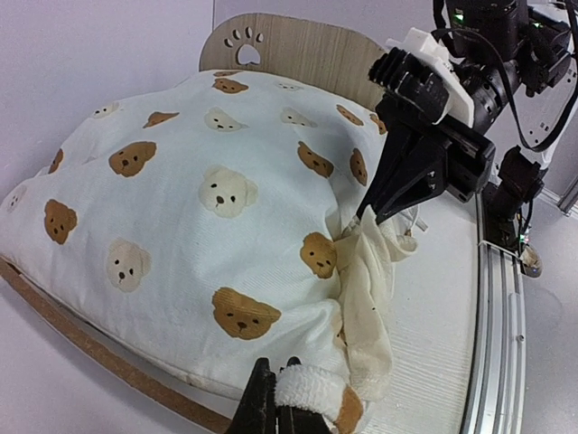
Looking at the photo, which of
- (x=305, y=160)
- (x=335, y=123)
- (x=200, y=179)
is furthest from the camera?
(x=335, y=123)

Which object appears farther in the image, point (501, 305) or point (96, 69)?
point (96, 69)

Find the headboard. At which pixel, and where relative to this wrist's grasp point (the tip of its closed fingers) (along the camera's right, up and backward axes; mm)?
(289, 50), offset (13, 313, -357)

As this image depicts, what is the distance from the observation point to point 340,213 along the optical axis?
23.5cm

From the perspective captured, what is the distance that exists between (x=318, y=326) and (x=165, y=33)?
707 mm

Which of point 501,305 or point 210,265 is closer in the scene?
point 210,265

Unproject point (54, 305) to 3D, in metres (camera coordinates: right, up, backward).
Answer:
(-0.184, -0.075, -0.195)

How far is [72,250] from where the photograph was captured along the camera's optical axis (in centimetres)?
19.8

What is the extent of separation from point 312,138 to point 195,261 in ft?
0.49

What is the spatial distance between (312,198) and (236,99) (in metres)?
0.14

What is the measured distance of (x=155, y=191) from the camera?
193 mm

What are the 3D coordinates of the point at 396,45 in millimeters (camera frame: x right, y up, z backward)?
(65, 94, -148)

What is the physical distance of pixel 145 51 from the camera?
0.58 m

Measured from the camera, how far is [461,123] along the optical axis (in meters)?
0.19

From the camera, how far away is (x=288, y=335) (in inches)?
6.97

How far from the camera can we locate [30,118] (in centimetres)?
38.6

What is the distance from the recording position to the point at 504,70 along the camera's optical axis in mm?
191

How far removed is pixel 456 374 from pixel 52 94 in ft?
2.48
